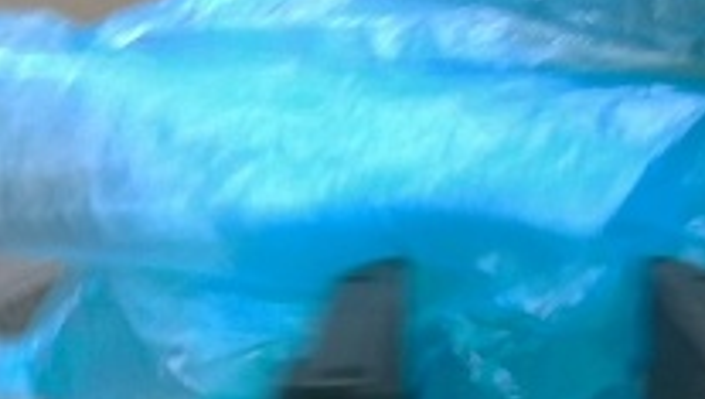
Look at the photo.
Tell which is farther away: the point at [328, 83] or the point at [628, 127].
the point at [328, 83]
what is distance of the point at [253, 172] to the camera
~13.5 cm
depth check: the point at [253, 325] vs the point at [573, 216], which is farther
the point at [253, 325]
How far back from the lens is the point at [573, 168]?
~11.9 cm
camera to the point at [441, 175] distance pls
~12.1 cm
How far apart, point to point, are the point at [253, 172] and the point at [573, 216]?
~5.7 cm
